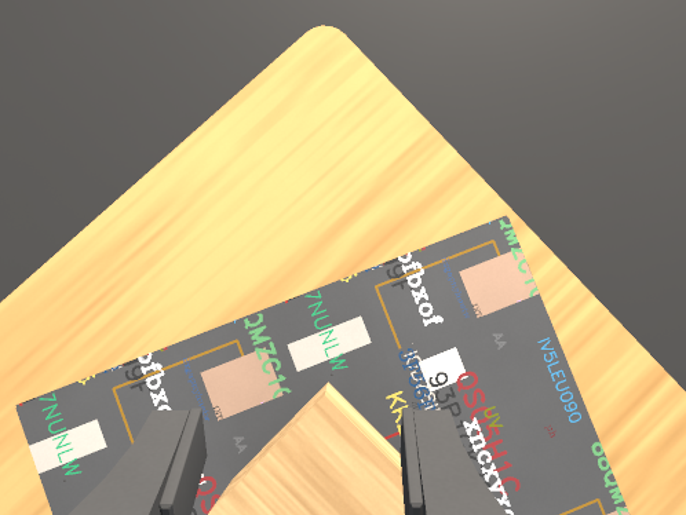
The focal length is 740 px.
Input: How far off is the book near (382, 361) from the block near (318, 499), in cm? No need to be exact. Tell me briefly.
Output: Just about 6 cm.
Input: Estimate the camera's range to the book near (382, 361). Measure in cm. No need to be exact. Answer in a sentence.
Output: Its depth is about 26 cm.
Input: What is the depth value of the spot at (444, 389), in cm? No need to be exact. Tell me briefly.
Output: Depth: 26 cm.
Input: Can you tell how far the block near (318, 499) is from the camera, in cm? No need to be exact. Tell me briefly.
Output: 21 cm, roughly.
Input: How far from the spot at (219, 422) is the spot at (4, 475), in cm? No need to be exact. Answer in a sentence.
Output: It comes to 8 cm.
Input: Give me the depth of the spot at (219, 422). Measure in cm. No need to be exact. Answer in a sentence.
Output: I'd estimate 26 cm.
